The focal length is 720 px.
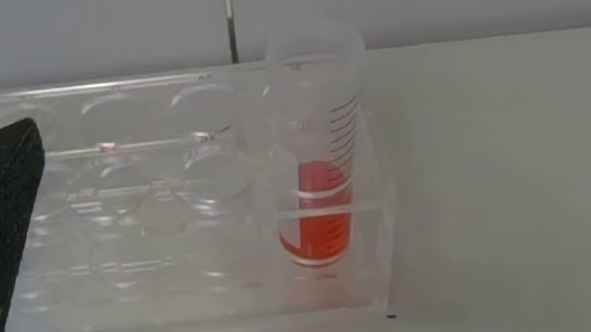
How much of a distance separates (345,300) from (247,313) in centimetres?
4.2

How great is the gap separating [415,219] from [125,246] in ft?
0.45

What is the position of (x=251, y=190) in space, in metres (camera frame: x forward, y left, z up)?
(0.321, 0.020, -0.011)

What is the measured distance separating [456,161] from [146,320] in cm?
17.7

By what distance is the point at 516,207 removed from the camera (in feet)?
1.16

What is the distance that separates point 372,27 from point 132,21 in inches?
5.59

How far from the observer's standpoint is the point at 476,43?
0.45 meters

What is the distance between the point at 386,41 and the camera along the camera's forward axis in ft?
1.47

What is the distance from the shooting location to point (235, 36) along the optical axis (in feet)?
1.39

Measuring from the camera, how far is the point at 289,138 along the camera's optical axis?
23.9 centimetres

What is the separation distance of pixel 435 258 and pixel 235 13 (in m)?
0.18

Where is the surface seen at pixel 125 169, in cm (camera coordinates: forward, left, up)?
(33.5, 7.9, -0.1)

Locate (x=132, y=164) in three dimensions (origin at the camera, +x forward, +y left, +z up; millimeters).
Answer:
(339, 77, 1)

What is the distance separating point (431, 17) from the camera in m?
0.44

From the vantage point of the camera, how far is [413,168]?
0.38 meters

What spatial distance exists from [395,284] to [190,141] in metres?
0.12

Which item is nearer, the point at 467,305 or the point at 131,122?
the point at 467,305

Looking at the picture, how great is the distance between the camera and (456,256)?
0.33 meters

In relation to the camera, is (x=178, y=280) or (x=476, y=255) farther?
(x=476, y=255)

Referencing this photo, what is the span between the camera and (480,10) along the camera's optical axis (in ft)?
1.45
